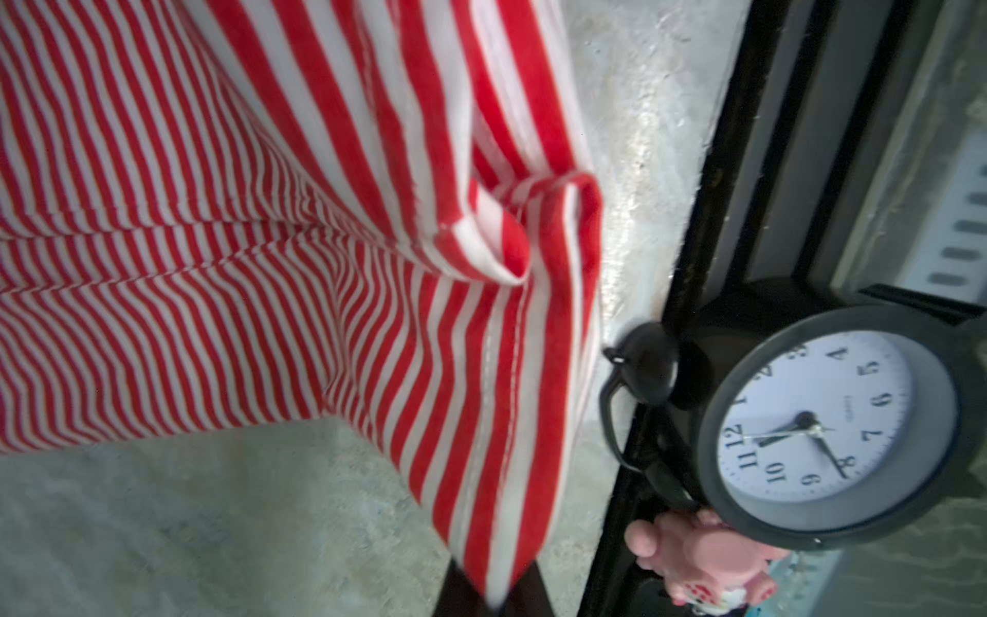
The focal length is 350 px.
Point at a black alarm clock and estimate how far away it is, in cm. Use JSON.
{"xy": [827, 407], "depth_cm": 14.4}
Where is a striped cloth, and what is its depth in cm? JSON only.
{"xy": [303, 209], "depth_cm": 14.8}
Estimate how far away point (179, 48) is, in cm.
13.6
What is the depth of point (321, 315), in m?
0.163
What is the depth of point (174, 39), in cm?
13.5
